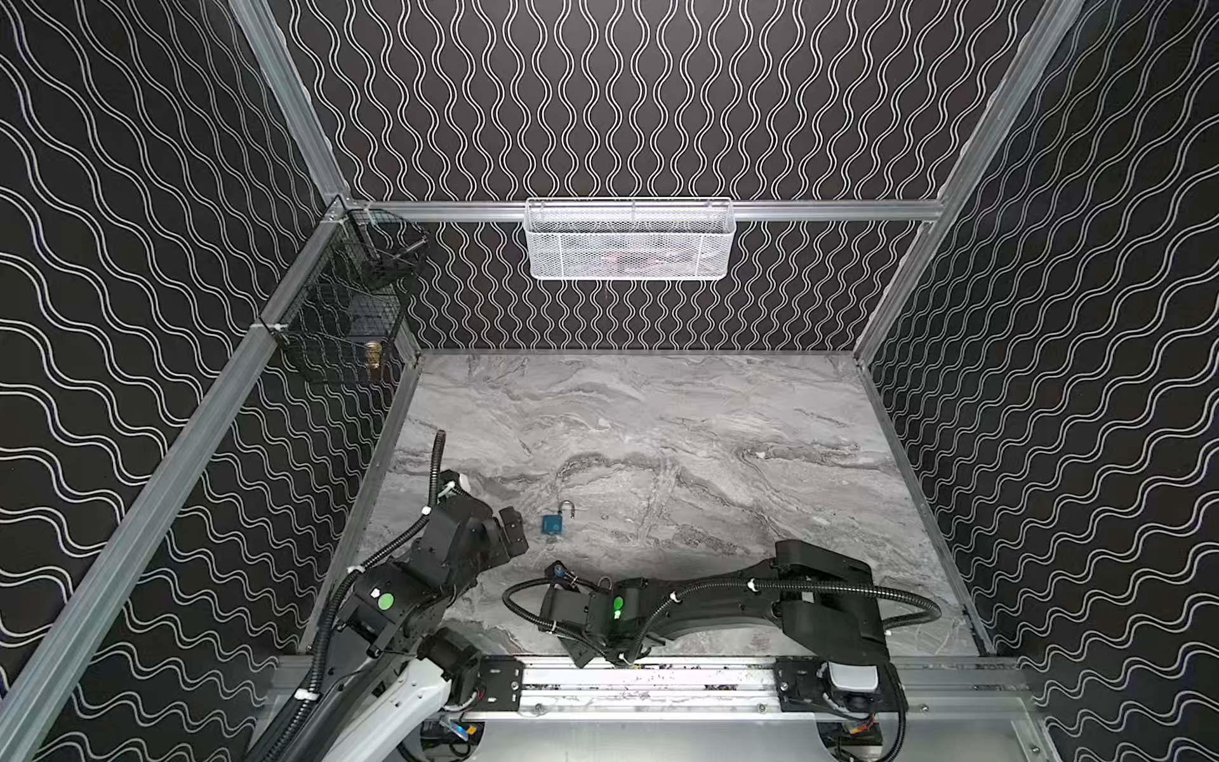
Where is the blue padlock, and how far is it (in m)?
(555, 524), 0.923 m
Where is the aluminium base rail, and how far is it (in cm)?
(625, 688), 76.6 cm
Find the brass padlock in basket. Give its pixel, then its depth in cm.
(372, 347), 82.3 cm
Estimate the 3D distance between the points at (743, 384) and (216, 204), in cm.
102.7
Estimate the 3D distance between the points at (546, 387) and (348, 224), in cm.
52.2
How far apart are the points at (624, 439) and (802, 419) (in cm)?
41.6
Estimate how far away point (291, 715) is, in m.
0.430
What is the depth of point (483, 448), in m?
1.048
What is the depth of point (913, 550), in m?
0.900
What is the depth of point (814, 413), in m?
1.107
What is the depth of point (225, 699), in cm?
66.6
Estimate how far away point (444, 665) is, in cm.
64.3
